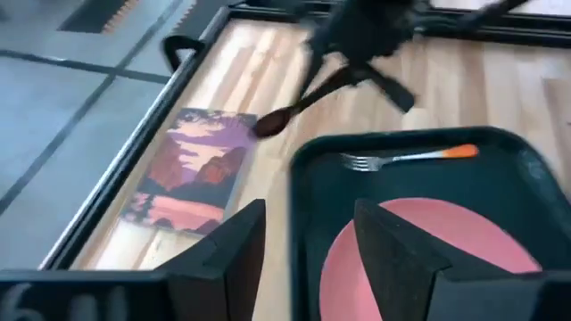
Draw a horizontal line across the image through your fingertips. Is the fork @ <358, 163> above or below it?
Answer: The fork @ <358, 163> appears above the fingertips in the image.
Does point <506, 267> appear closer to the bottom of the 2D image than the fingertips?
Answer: Yes.
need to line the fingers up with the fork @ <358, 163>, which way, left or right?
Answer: Pretty sure it's right.
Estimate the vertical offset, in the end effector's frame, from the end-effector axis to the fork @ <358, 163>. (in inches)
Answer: It's 3.8 inches down.
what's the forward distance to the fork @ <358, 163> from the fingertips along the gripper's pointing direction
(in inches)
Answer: The fork @ <358, 163>: 12.5 inches.
